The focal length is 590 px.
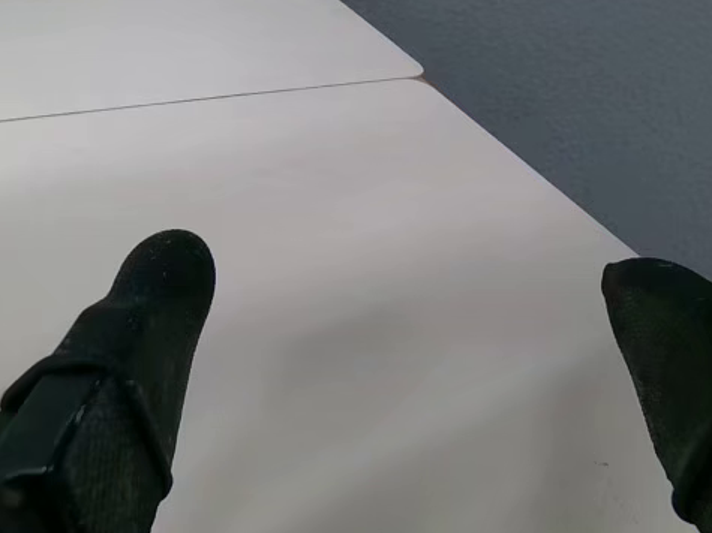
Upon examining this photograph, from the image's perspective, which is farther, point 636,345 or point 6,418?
point 636,345

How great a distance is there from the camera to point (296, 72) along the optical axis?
35.5 centimetres

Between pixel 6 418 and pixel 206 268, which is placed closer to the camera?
pixel 6 418

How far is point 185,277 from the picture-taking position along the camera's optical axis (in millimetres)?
89

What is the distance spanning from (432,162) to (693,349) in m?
0.228

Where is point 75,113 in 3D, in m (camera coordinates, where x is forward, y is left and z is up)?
(0.275, 0.134, 0.074)

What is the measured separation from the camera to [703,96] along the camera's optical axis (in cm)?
38.8

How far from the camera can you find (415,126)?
328 millimetres

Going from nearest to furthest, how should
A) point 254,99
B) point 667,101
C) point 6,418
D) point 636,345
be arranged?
point 6,418 < point 636,345 < point 254,99 < point 667,101

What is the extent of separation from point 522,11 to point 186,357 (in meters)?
0.471

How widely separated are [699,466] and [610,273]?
3.7 centimetres

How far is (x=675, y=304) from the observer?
84 millimetres

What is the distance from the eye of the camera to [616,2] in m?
0.412

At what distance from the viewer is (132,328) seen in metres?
0.072

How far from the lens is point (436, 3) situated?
53.0 centimetres

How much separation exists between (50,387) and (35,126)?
240 mm

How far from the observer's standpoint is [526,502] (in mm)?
142

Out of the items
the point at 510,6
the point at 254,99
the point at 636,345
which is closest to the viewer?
the point at 636,345

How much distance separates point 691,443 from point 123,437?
69mm

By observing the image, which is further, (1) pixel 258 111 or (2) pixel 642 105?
(2) pixel 642 105

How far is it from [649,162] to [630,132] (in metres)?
0.027

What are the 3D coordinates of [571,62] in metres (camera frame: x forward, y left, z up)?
(0.457, -0.170, 0.161)

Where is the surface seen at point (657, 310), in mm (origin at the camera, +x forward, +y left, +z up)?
(88, -44, -6)
